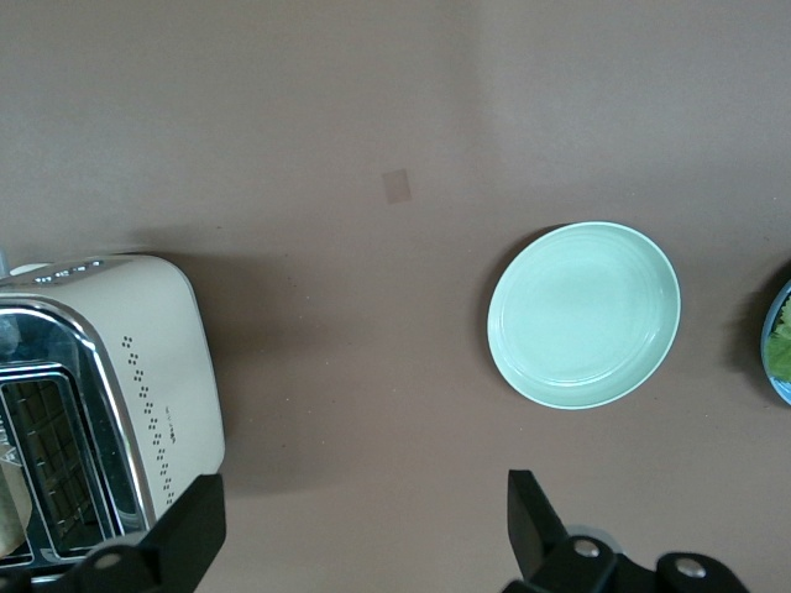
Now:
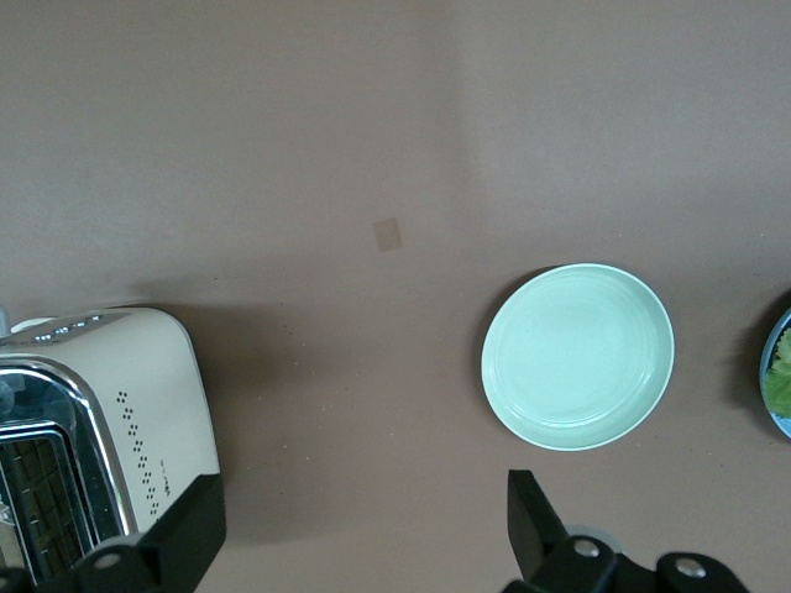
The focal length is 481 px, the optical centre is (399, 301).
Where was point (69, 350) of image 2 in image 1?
[72, 292]
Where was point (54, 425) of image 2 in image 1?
[60, 367]
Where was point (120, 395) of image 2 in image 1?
[125, 340]
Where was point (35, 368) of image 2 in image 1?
[38, 308]
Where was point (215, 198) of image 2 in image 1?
[219, 142]
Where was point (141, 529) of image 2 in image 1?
[148, 473]
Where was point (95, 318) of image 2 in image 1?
[96, 263]
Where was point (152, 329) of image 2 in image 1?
[154, 276]
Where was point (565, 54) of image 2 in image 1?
[588, 0]
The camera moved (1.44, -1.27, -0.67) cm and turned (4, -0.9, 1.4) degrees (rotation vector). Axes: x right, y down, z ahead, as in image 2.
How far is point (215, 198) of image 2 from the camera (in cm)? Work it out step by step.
In image 1: (219, 142)
Lens distortion: small
With the camera's turn undone = (219, 142) rotated by (-4, 0.9, -1.4) degrees = (228, 183)
Disparity in y = 183 - 198 = -15 px
Pixels from centre = 183 - 301 = -118 px
Depth = (focal length * move down - pixels from centre * move ahead) / disparity = (481 * (-1.27) - (-118) * (-0.67)) / (-15) = (-610.87 - 79.06) / (-15) = -689.93 / (-15) = 46.0 cm
